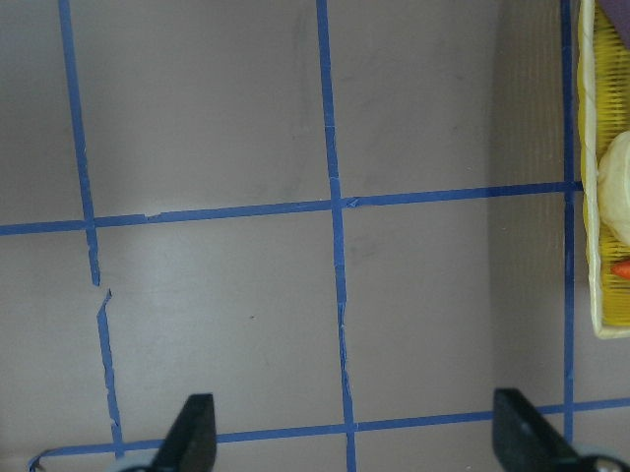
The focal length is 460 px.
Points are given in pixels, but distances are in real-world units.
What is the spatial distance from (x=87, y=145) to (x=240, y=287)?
20.2 centimetres

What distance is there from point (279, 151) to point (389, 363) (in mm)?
244

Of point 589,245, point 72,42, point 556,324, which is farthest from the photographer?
point 556,324

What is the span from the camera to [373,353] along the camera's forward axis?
47.4cm

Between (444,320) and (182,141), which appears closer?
(182,141)

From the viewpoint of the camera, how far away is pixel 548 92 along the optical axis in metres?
0.448

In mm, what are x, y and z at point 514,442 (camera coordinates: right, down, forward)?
(56, 58, 129)

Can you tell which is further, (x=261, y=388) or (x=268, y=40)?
(x=261, y=388)

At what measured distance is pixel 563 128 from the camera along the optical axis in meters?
0.452

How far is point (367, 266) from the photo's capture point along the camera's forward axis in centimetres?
46.3

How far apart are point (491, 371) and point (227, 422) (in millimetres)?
282

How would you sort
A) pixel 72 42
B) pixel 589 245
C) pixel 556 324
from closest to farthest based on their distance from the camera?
pixel 589 245
pixel 72 42
pixel 556 324

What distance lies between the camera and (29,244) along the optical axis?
45.0 centimetres

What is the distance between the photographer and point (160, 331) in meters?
0.464

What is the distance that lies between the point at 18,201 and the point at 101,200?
0.081 meters

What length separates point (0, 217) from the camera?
1.462ft

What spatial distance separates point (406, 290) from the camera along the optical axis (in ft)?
1.532

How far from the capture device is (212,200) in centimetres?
45.0

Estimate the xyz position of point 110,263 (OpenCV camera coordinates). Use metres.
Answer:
(-0.204, 0.025, 0.454)

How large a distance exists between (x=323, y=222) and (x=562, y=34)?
11.62 inches

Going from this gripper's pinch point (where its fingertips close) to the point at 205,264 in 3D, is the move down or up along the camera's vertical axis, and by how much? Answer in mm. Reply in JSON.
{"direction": "up", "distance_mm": 32}

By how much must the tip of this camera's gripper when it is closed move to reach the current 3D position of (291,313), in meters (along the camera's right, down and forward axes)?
(-0.037, 0.019, 0.306)

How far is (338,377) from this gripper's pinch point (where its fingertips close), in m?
0.328

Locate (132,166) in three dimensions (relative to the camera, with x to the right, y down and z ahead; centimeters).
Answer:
(-17.9, -6.9, 44.4)

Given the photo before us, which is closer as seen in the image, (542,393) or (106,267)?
(106,267)

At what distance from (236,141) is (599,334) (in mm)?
374

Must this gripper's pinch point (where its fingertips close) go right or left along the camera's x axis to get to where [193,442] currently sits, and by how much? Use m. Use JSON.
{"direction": "left", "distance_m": 0.045}
